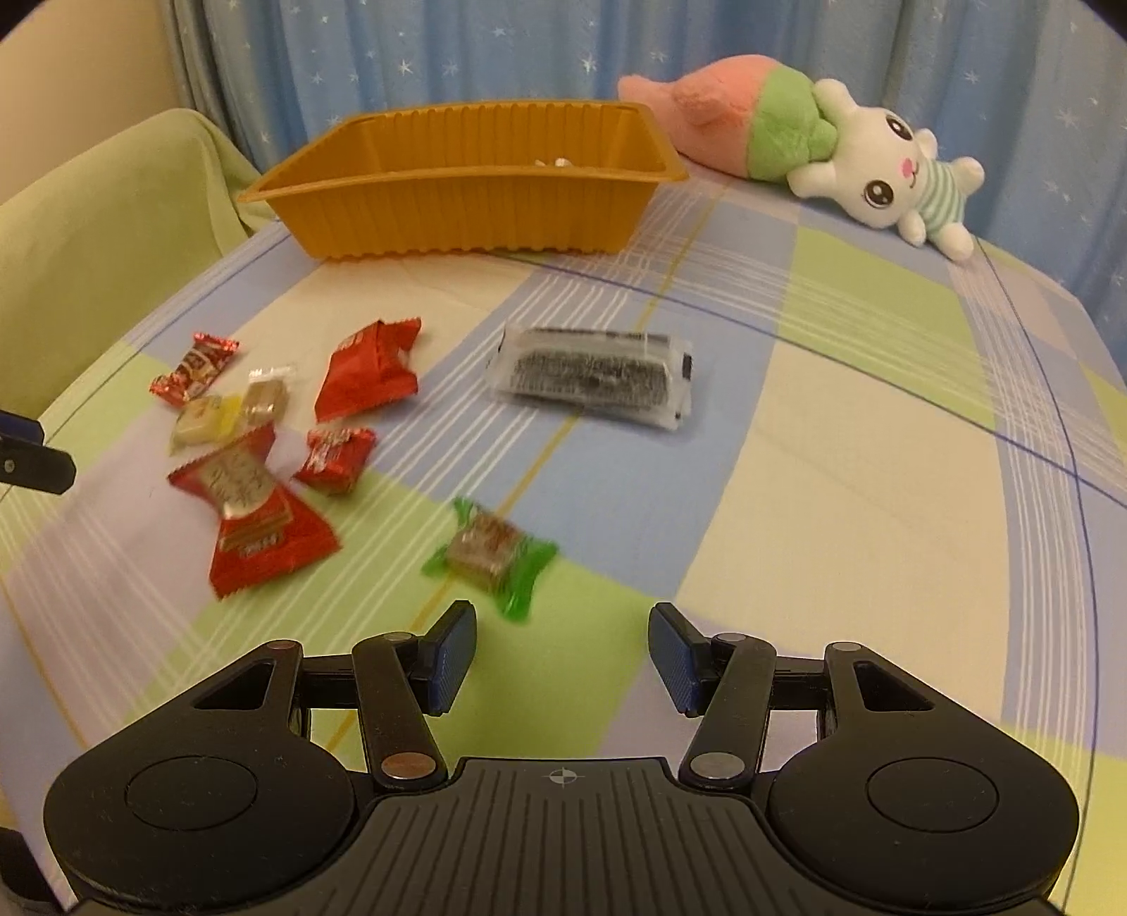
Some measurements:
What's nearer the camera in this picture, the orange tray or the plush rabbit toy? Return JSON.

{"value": "orange tray"}

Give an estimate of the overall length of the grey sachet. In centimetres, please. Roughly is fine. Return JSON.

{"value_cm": 9}

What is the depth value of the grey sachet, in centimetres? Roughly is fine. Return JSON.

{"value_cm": 22}

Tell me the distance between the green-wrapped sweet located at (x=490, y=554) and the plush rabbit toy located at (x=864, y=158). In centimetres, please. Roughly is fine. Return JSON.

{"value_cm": 45}

